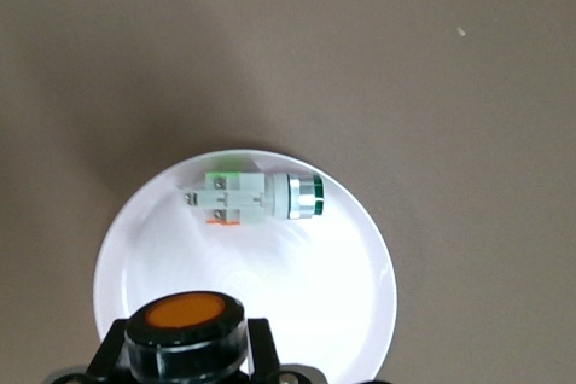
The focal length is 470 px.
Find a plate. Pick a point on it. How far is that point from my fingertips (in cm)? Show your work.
Where the fingertips would meet: pixel (190, 342), depth ~ 16.4 cm
Plate: pixel (316, 275), depth ~ 29.5 cm
Forward = object depth - fingertip depth = 29.5 - 16.4 = 13.1 cm
Right of the fingertips ~ 7.1 cm
Down from the fingertips ~ 0.6 cm
Distance = sqrt(forward**2 + right**2 + down**2) = sqrt(13.1**2 + 7.1**2 + 0.6**2) = 14.9 cm
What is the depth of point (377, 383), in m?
0.110
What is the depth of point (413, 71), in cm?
28.9
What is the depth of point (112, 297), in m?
0.300
